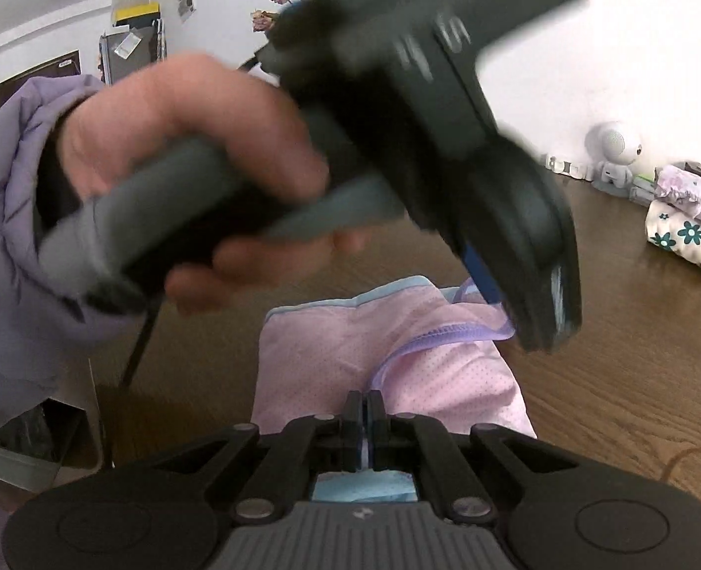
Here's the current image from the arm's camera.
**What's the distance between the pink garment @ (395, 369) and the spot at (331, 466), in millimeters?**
About 71mm.

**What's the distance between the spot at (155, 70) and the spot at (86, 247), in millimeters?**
About 59mm.

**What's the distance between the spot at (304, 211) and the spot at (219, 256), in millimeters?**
About 32mm.

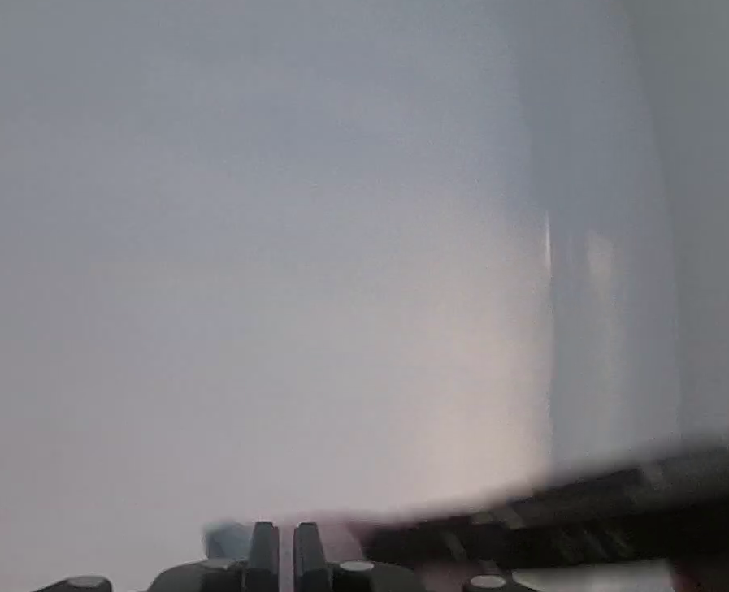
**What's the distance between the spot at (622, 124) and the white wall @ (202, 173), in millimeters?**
About 924mm.

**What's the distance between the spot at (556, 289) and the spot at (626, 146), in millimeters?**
About 429mm.

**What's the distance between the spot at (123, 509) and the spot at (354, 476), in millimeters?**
About 305mm.

